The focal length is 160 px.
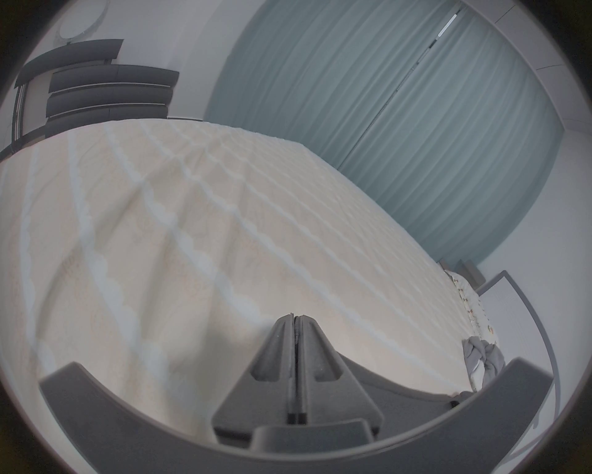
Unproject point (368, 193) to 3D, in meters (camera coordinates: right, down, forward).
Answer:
(0.587, -0.355, 1.197)

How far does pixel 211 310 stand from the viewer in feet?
0.346

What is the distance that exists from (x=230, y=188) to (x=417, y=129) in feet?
4.468

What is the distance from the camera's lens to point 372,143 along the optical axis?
101.3cm

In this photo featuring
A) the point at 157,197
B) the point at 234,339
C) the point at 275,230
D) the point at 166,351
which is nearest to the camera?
the point at 166,351

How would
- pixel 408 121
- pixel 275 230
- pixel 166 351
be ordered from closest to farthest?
pixel 166 351 < pixel 275 230 < pixel 408 121

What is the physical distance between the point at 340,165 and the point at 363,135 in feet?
0.964

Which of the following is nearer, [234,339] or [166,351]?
[166,351]

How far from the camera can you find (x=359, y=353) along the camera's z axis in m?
0.143

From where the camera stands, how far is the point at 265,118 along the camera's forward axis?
1.197 m

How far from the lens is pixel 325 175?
1.983 ft

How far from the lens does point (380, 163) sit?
106.0cm

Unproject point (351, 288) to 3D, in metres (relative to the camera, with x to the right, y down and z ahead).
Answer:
(0.079, 0.072, 0.214)

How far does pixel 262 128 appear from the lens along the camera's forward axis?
1251 mm

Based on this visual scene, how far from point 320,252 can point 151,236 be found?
20.5 centimetres

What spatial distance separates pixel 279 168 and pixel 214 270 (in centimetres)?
33.8

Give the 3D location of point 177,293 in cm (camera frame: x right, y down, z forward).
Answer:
(-8.8, 4.2, 9.9)

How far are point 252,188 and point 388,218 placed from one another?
0.776m

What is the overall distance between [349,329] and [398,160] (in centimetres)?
129.0

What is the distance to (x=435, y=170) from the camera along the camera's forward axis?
92.4cm

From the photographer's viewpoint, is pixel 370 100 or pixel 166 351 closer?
pixel 166 351

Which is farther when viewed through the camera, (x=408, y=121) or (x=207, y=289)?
(x=408, y=121)

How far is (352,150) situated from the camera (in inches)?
43.04
